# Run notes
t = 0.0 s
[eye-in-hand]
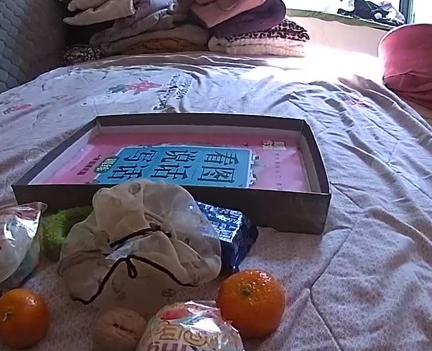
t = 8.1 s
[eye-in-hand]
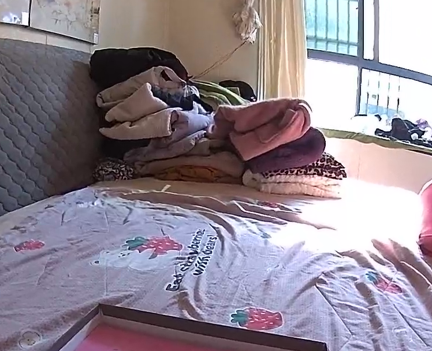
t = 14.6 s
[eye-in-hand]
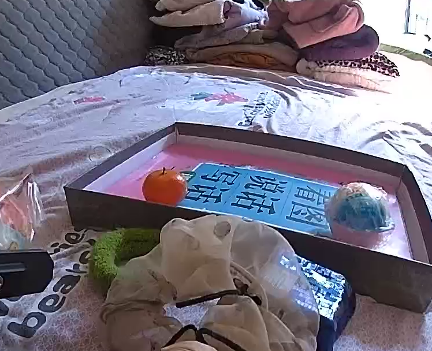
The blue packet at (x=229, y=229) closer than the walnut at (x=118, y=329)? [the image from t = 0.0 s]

No.

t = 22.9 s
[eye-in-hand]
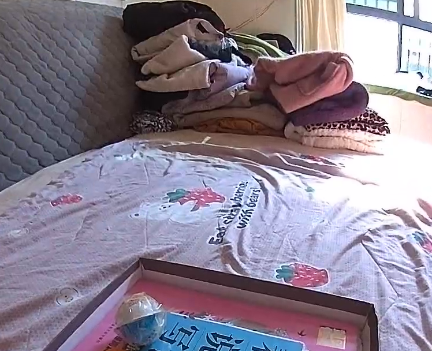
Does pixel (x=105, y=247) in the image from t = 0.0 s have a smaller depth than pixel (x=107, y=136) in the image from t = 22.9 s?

Yes.

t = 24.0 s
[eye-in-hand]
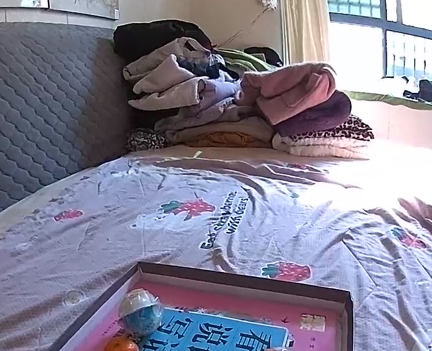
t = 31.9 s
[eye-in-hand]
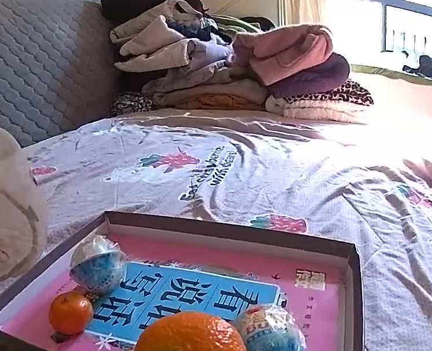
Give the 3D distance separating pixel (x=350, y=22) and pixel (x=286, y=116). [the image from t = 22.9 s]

235 centimeters.

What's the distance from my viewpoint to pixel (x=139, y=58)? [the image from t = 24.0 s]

153 centimeters.

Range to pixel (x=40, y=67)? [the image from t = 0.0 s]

122 centimeters.

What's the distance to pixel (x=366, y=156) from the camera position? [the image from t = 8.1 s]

272 centimeters.

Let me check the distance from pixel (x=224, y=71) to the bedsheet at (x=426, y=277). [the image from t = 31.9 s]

114 centimeters.

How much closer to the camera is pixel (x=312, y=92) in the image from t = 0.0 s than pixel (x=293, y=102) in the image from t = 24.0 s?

53 centimeters.

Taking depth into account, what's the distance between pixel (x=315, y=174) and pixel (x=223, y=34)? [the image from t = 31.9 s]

119 centimeters.

